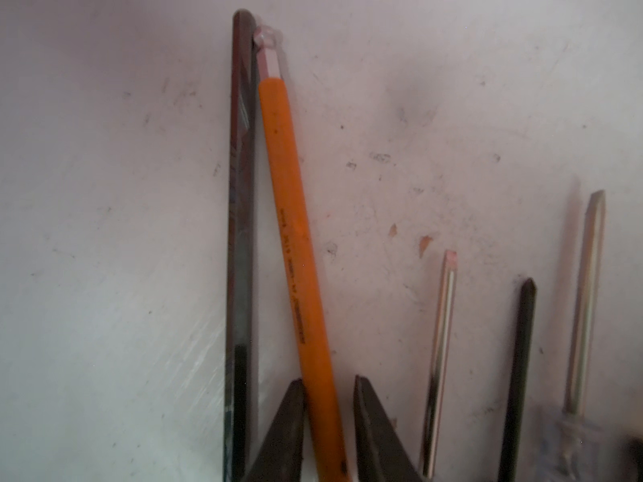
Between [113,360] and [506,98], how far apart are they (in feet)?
0.581

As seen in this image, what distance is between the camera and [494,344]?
0.096 metres

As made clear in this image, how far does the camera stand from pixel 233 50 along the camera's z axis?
107 millimetres

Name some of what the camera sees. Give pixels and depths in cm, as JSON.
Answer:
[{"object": "orange-sleeved metal hex key", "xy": [289, 209], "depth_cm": 9.4}, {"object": "long black steel hex key", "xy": [240, 209], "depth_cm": 10.1}]

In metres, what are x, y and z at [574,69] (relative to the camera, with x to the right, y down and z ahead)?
(0.097, -0.061, 0.102)

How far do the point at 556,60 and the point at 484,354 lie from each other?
0.356 ft

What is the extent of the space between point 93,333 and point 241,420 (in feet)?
0.215

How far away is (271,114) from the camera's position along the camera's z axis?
0.322 ft

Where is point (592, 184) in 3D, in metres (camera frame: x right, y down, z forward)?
(0.100, -0.020, 0.098)

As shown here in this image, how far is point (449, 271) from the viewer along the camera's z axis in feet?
0.324

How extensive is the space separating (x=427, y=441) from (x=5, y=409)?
0.521 ft

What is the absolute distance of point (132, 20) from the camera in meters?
0.114

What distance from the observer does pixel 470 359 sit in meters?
0.096

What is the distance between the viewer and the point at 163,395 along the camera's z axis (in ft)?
0.334

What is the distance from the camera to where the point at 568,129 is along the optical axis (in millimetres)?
100
